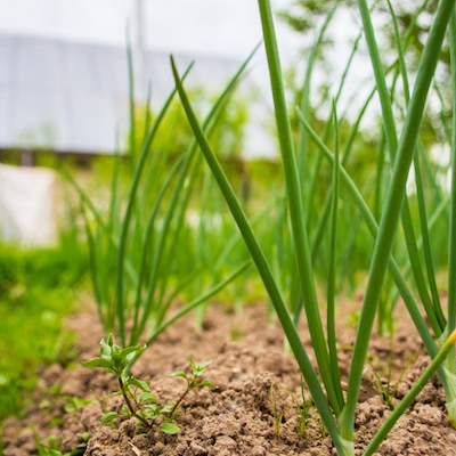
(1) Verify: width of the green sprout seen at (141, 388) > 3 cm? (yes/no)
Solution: Yes.
